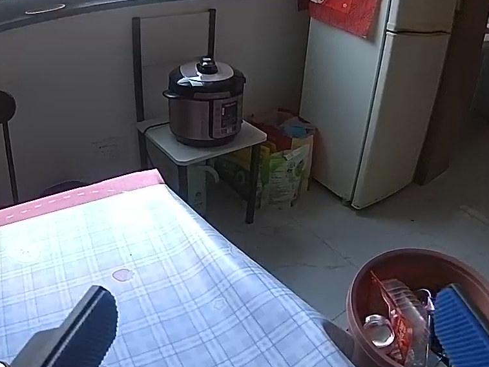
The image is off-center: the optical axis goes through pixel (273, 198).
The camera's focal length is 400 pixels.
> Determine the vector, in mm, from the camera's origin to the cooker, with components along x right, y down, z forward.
(-235, -297, 1288)
